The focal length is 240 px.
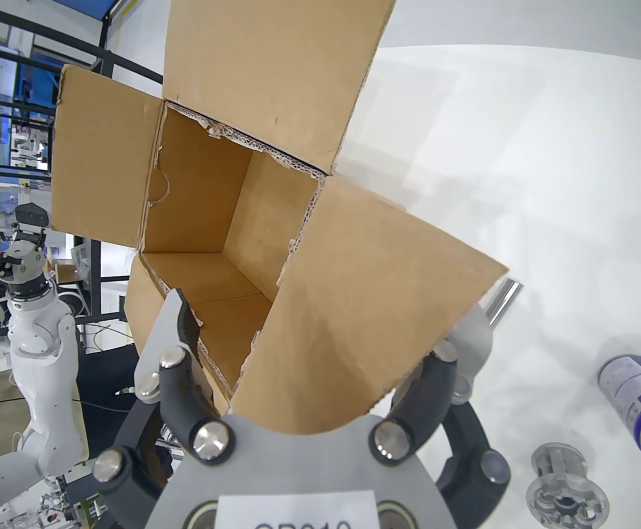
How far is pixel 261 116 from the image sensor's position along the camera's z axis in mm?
191

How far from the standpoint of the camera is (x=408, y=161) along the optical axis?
27.3 cm

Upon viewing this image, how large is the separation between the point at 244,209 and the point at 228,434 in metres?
0.434

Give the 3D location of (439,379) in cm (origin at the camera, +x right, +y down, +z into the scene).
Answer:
(4.1, 3.6, 7.5)

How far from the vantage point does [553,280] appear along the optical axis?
0.657 ft

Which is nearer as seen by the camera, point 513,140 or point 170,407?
point 170,407

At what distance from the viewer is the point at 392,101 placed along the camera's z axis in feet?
0.918

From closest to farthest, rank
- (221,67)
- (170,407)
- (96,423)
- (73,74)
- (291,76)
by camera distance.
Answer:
(170,407) → (291,76) → (221,67) → (73,74) → (96,423)

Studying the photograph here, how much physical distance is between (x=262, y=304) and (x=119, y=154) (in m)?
0.307

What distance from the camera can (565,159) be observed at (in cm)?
18.8

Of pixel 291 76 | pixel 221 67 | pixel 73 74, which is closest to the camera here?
pixel 291 76

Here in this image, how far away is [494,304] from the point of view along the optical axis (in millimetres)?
228

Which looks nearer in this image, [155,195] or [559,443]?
[559,443]

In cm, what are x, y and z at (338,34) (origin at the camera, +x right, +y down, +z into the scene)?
(1.8, -13.9, 13.4)

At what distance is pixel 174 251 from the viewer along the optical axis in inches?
17.20

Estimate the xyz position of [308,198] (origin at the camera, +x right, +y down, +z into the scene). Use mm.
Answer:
(-2, -101, 364)

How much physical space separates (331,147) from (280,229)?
10.22 inches

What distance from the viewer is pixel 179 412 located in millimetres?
70

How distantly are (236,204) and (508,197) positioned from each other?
42.0 cm

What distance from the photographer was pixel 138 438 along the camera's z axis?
0.236 feet

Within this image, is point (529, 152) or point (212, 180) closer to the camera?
point (529, 152)

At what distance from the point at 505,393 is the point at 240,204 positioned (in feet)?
1.550
